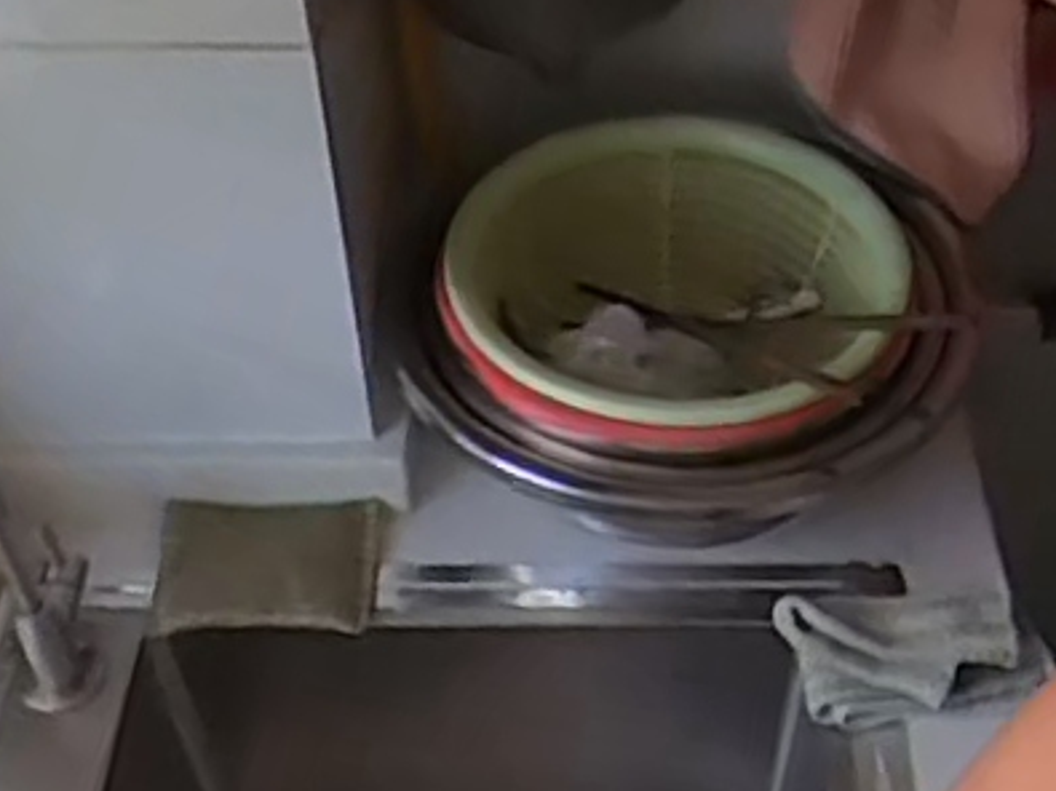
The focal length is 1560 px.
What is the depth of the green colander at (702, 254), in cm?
83.5
